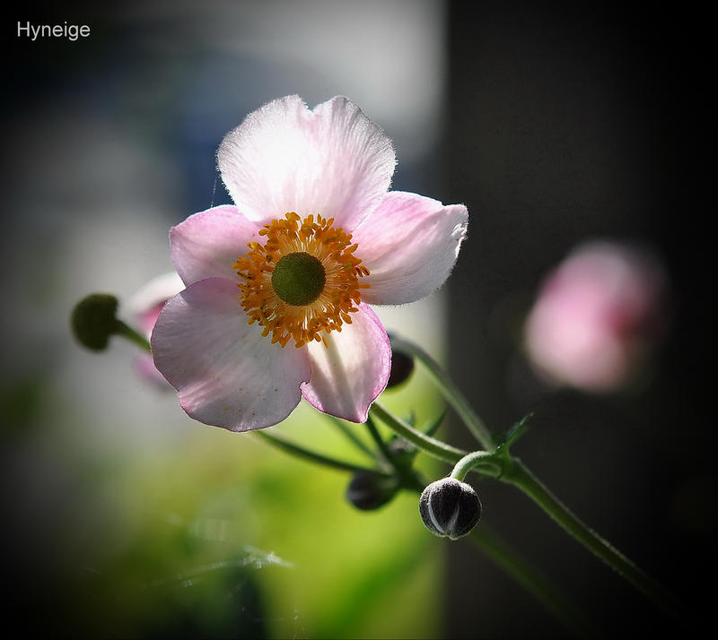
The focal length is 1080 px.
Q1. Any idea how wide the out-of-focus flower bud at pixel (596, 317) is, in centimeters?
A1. around 3.9 centimeters

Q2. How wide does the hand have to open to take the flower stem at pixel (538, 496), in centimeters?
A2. around 0.3 centimeters

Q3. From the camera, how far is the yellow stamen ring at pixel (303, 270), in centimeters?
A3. around 17.7 centimeters

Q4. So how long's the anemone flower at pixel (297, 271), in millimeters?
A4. around 54 millimeters

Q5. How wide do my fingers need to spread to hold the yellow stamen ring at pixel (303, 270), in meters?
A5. around 0.022 meters

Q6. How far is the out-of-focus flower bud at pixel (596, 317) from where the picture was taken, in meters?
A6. around 0.263 meters

